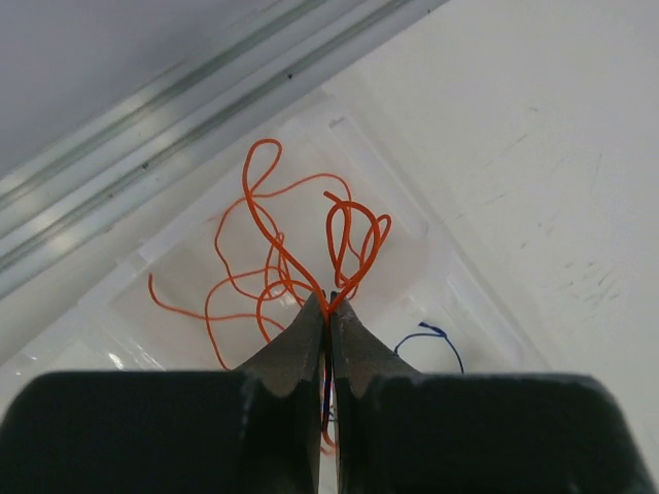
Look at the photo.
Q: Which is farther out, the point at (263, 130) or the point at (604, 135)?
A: point at (604, 135)
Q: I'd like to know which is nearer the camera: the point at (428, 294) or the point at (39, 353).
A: point at (39, 353)
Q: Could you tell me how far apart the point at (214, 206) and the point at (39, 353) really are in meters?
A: 0.110
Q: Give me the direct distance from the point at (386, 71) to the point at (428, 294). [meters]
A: 0.168
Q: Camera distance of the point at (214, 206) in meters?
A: 0.214
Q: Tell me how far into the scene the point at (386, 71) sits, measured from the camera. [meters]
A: 0.290
